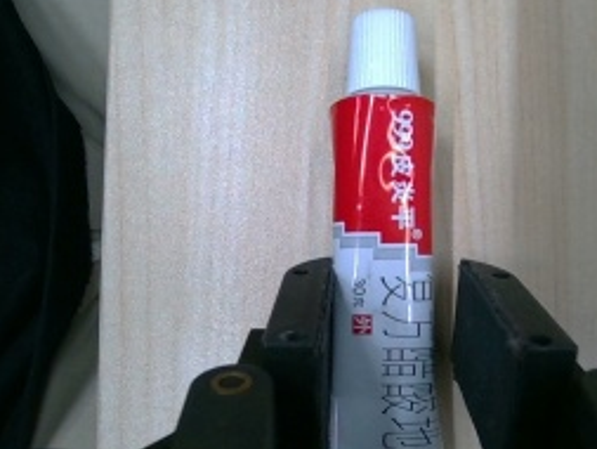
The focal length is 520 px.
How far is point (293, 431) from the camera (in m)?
0.07
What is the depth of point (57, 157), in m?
0.19
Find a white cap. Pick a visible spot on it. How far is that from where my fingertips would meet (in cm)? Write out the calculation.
Where the fingertips would meet: at (384, 292), depth ≈ 11.2 cm
White cap: at (383, 41), depth ≈ 10.2 cm
Ahead = object depth − fingertip depth = 10.2 − 11.2 = -1.0 cm
Right of the fingertips ≈ -0.1 cm
Down from the fingertips ≈ -5.0 cm
Distance = √(ahead² + right² + down²) = √((-1.0)² + (-0.1)² + (-5.0)²) = 5.1 cm
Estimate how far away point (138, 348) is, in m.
0.12
